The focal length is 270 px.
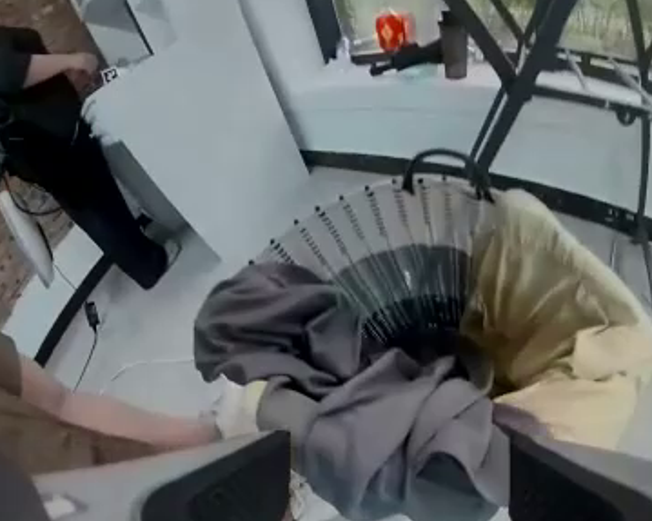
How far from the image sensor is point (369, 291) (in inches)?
21.40

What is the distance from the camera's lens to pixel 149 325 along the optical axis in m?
1.098

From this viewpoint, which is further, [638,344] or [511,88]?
[511,88]

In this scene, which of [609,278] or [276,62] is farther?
[276,62]

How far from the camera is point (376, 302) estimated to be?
22.20 inches

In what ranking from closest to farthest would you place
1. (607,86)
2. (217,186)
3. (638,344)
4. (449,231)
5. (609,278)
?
(638,344)
(609,278)
(449,231)
(607,86)
(217,186)

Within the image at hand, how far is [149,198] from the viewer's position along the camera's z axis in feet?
4.837

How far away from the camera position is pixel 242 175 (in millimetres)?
1126

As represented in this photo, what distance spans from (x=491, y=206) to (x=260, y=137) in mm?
1044

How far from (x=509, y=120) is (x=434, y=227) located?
0.203 m

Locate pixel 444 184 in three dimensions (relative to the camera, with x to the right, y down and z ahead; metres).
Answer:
(0.154, -0.108, 0.347)

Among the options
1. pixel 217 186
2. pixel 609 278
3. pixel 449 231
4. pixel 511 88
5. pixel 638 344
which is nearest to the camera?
pixel 638 344

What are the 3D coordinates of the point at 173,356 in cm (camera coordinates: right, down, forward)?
(-55.9, 32.2, 93.1)

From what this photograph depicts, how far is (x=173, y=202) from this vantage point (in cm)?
96.3

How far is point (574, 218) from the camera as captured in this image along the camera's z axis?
0.666m

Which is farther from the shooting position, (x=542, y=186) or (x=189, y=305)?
(x=189, y=305)

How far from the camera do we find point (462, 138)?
800mm

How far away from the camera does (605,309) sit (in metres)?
0.169

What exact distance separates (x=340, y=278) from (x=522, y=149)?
0.688 meters

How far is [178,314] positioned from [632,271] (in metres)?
1.566

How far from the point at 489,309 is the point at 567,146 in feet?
2.014

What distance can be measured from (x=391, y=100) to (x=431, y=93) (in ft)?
0.500

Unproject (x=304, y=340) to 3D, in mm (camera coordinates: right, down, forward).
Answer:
(-27, 92, 316)
